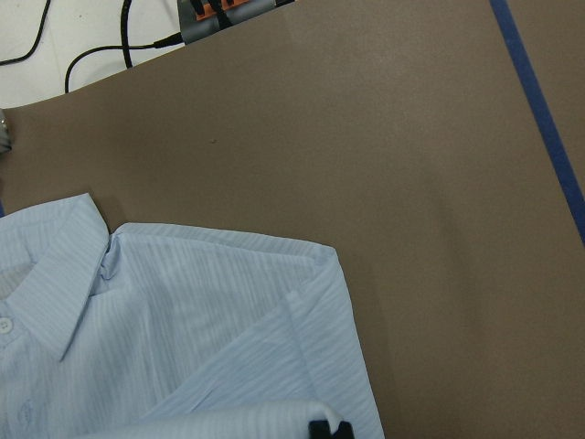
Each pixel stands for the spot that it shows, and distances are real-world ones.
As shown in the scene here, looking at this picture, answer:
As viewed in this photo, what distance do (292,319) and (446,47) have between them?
0.690 feet

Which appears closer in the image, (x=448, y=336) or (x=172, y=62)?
(x=448, y=336)

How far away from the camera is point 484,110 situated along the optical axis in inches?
10.97

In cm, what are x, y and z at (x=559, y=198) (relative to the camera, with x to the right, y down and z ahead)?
(16.8, -1.2, 26.6)

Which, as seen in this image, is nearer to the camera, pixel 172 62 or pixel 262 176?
pixel 262 176

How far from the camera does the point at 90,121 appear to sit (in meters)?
0.327

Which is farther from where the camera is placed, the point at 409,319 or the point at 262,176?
the point at 262,176

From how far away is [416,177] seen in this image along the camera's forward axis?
282mm

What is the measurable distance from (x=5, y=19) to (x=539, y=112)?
1.799ft

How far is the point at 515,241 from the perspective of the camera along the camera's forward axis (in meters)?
0.268

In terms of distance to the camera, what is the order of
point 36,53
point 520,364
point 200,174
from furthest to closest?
1. point 36,53
2. point 200,174
3. point 520,364

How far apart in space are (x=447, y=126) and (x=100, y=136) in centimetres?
25.5

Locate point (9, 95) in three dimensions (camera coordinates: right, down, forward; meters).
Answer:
(-0.314, -0.136, 0.465)

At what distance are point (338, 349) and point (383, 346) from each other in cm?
3.2

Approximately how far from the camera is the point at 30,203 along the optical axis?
0.326 meters

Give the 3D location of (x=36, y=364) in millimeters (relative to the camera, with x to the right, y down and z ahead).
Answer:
(-192, 109, 313)

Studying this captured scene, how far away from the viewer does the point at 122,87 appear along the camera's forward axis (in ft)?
1.068

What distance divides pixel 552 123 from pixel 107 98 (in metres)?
0.317

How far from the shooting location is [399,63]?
0.955 ft

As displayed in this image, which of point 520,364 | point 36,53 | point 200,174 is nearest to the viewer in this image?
point 520,364

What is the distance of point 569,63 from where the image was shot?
272 millimetres

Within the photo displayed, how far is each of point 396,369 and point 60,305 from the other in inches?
9.56

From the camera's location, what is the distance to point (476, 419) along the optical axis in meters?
0.261
